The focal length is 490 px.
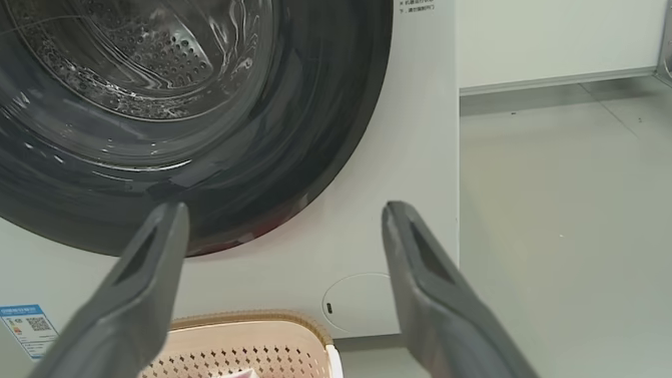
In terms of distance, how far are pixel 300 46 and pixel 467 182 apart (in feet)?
2.00

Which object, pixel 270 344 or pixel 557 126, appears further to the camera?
pixel 557 126

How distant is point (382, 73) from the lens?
421 mm

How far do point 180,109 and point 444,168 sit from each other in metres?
0.27

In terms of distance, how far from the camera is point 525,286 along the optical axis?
27.83 inches

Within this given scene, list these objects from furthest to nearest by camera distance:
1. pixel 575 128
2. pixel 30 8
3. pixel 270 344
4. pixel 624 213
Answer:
pixel 575 128 > pixel 624 213 > pixel 270 344 > pixel 30 8

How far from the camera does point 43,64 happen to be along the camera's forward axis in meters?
0.49

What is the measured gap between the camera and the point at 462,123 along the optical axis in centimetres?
116.9

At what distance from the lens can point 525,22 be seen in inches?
40.58

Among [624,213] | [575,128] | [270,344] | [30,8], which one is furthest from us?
[575,128]

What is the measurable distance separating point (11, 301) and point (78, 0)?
1.275 ft

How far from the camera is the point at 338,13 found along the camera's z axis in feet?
1.31

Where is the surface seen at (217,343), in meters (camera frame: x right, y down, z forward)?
(-0.131, 0.172, 0.540)

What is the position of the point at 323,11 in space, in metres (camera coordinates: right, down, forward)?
(-0.010, -0.141, 0.402)

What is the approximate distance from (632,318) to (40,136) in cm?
71.8

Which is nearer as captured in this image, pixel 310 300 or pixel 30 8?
pixel 30 8

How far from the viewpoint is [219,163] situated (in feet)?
1.55

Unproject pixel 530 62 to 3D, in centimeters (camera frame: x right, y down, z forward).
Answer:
(40.5, -26.2, 107.5)

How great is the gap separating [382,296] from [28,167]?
41.0 cm

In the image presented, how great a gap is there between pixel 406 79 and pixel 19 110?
15.07 inches

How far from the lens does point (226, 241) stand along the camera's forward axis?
19.43 inches

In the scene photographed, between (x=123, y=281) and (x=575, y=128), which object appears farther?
(x=575, y=128)

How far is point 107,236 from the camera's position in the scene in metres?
0.49
